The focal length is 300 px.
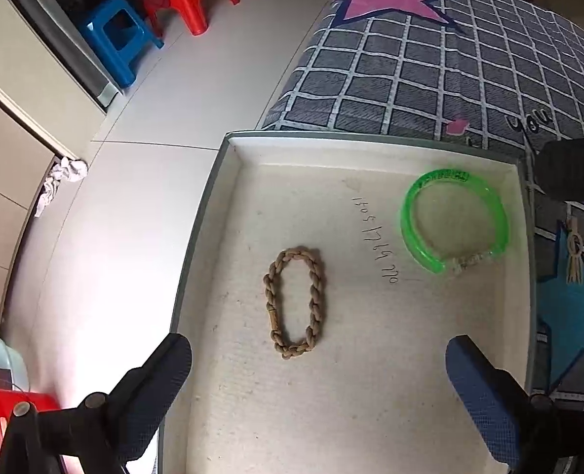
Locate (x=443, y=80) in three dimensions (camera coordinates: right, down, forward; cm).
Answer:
(13.9, -15.1, 23.5)

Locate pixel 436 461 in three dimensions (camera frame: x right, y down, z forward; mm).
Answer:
(86, 139, 134)

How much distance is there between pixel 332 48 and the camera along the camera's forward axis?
0.272 meters

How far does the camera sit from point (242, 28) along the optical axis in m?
1.222

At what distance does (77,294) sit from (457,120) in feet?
3.844

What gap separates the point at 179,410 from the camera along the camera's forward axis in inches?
6.30

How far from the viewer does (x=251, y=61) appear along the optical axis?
1107 mm

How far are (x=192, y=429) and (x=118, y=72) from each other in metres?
1.565

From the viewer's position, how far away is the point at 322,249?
0.194m

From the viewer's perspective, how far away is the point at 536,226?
0.174 meters

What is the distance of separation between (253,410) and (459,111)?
27.9 centimetres

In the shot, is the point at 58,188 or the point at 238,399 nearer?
the point at 238,399

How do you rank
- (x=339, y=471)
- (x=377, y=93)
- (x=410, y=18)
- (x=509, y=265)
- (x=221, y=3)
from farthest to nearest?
1. (x=221, y=3)
2. (x=410, y=18)
3. (x=377, y=93)
4. (x=509, y=265)
5. (x=339, y=471)

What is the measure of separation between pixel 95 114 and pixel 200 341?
4.726 ft

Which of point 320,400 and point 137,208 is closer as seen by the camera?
point 320,400

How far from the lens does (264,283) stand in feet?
0.615

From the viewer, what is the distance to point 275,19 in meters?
1.204

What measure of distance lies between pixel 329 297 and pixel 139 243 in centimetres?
88.5

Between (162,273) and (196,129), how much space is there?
0.522 m

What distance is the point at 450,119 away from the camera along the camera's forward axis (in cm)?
21.7

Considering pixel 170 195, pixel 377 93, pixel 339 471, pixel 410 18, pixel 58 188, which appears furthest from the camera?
pixel 58 188

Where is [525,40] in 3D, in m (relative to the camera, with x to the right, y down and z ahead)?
(0.295, -0.265, 0.246)
